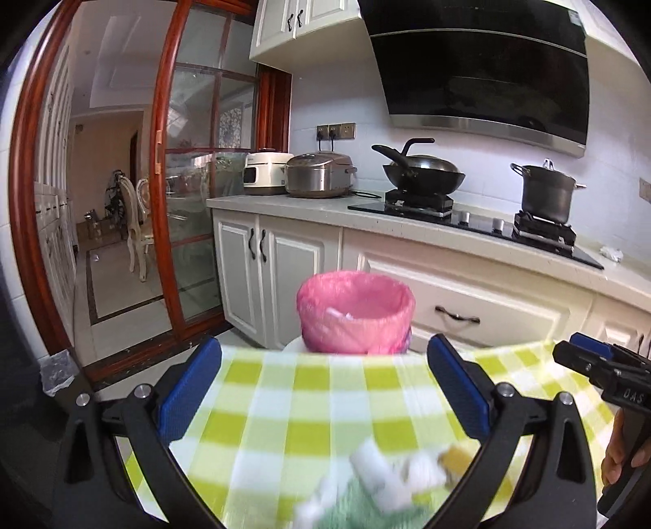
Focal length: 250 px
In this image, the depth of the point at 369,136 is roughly 45 in.
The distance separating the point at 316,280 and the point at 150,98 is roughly 189 in.
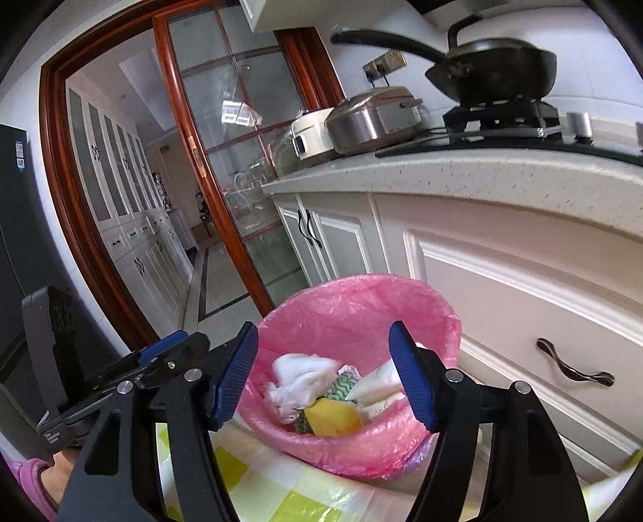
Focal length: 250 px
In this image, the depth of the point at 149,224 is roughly 79 in.
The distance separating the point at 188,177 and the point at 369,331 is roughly 206 in.
